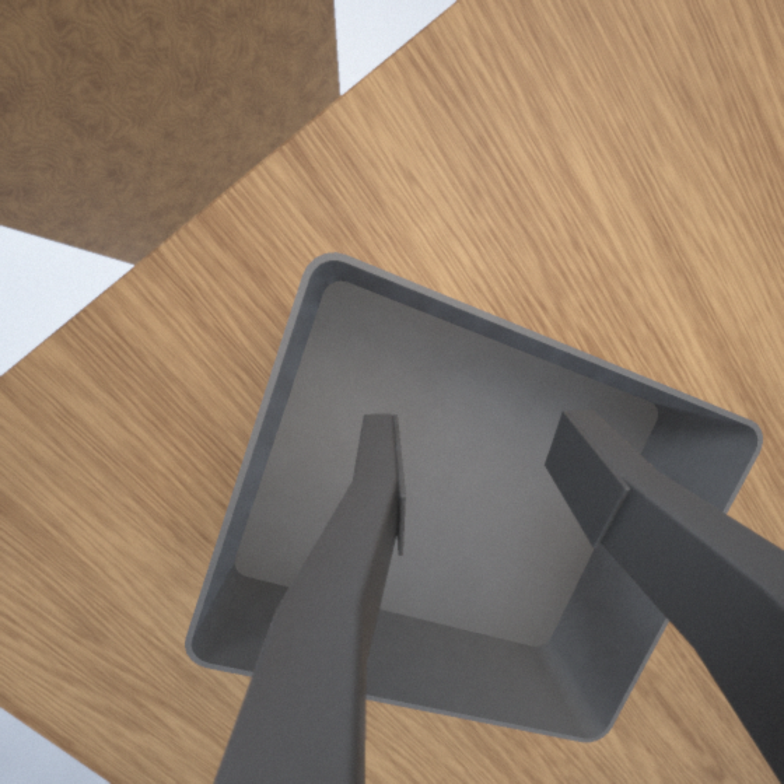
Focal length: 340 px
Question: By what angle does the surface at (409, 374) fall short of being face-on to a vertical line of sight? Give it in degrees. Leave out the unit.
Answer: 0

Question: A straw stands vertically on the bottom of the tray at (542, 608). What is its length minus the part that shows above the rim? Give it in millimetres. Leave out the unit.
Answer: 50

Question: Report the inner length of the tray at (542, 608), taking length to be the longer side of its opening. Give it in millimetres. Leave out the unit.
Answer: 199

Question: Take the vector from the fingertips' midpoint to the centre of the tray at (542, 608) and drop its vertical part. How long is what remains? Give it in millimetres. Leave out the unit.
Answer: 55

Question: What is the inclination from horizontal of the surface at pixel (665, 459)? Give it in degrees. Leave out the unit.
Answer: 90

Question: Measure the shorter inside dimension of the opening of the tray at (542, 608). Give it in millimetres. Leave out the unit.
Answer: 167

